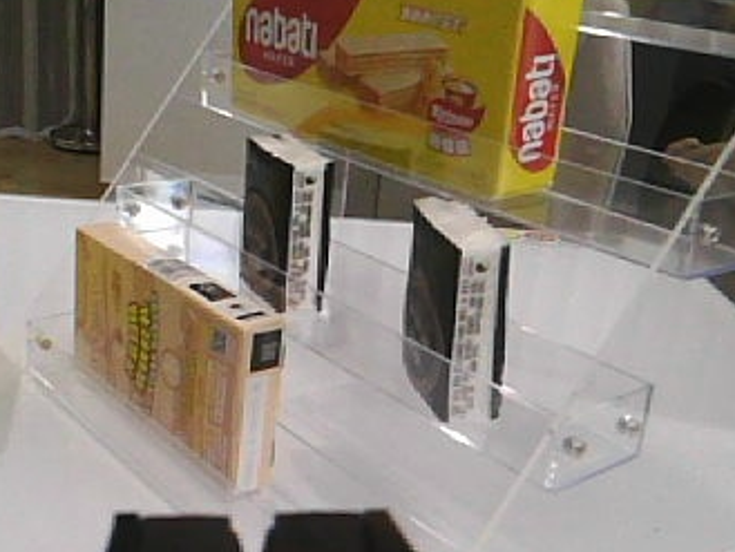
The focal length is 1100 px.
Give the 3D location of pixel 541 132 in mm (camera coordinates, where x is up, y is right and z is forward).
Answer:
(60, 72, 478)

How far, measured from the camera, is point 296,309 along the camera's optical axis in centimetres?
50.9

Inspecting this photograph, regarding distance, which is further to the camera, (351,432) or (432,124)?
(351,432)

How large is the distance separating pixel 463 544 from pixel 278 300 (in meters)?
0.136

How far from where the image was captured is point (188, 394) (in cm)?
50.5

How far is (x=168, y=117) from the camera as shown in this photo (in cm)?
60.4

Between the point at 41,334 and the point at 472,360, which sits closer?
the point at 472,360

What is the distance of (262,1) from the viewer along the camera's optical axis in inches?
22.23

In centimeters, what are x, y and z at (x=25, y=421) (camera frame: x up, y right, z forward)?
(-7.4, -17.3, 54.1)

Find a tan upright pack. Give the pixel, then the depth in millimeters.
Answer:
(184,349), 502 millimeters

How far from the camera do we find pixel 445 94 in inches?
19.02

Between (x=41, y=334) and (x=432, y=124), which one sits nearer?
(x=432, y=124)

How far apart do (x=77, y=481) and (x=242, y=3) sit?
262 millimetres

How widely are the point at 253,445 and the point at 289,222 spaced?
10.2 centimetres

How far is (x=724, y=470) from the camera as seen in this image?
59.2cm

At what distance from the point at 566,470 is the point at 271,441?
15.0 centimetres

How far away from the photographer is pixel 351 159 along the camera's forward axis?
534mm

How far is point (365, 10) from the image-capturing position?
510mm

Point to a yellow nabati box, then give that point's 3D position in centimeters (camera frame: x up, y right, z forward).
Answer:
(407, 34), at (10.6, 1.7, 49.3)
